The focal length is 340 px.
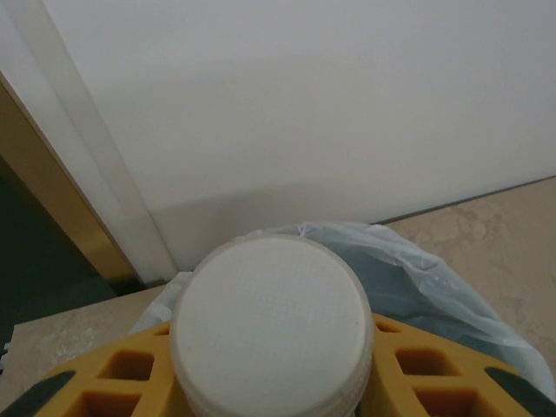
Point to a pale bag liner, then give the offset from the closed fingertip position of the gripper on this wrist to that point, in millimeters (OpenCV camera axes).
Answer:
(408, 278), offset (97, 18, 151)

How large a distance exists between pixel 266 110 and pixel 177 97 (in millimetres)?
102

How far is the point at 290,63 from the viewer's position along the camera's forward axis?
369 mm

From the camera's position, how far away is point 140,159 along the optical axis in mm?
410

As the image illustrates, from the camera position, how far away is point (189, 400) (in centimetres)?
5.9

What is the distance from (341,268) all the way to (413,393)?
0.024 m

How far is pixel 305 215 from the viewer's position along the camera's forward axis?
0.562 meters

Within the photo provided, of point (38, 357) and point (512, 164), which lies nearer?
point (38, 357)

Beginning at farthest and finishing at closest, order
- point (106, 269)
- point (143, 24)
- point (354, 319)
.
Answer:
1. point (106, 269)
2. point (143, 24)
3. point (354, 319)

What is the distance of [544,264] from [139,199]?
2.035 ft

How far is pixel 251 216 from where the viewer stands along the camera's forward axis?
0.532 m

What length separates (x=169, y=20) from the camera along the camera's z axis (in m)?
0.311

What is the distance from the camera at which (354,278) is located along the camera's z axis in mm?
67

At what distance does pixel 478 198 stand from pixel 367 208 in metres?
0.225

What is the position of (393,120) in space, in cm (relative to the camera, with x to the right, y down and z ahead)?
(16.4, -11.8, 46.2)

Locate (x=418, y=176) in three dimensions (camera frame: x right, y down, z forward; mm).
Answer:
(239, -49, 561)

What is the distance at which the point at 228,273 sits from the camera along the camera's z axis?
6.8cm

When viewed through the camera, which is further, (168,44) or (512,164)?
(512,164)
